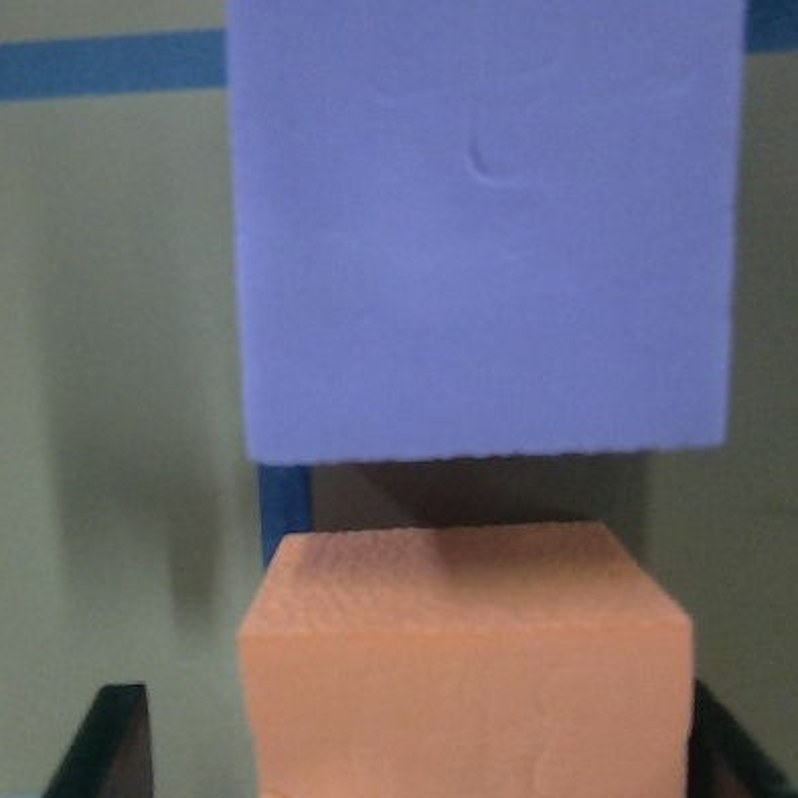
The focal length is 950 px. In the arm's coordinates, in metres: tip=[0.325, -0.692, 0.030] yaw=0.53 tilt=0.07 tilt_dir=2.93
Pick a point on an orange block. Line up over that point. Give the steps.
Orange block: pixel (470, 699)
Going straight down, the gripper lands at: (400, 712)
Offset right in the image ≈ 0.009 m
Offset up in the image ≈ 0.014 m
Image right, in the arm's axes = (cos(yaw), sin(yaw)) = (cos(0.53), sin(0.53)) = (0.863, 0.506)
Image up, in the arm's axes = (-sin(yaw), cos(yaw)) = (-0.506, 0.863)
Move = offset right × image right + offset up × image up = 0.009 × (0.863, 0.506) + 0.014 × (-0.506, 0.863) = (0.001, 0.017) m
Target = tip + move = (0.325, -0.692) + (0.001, 0.017) = (0.326, -0.675) m
Distance to move = √(0.001² + 0.017²) = 0.017 m
Lined up to begin with (within 0.02 m)? 0.017 < 0.02, so yes
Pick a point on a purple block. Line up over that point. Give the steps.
Purple block: pixel (485, 187)
Going straight down, the gripper lands at: (400, 712)
Offset right in the image ≈ 0.011 m
Offset up in the image ≈ 0.080 m
Image right, in the arm's axes = (cos(yaw), sin(yaw)) = (cos(0.53), sin(0.53)) = (0.863, 0.506)
Image up, in the arm's axes = (-sin(yaw), cos(yaw)) = (-0.506, 0.863)
Move = offset right × image right + offset up × image up = 0.011 × (0.863, 0.506) + 0.080 × (-0.506, 0.863) = (-0.031, 0.075) m
Target = tip + move = (0.325, -0.692) + (-0.031, 0.075) = (0.294, -0.617) m
Distance to move = √((-0.031)² + 0.075²) = 0.081 m
Lined up to begin with (within 0.02 m)? 0.081 ≥ 0.02, so no
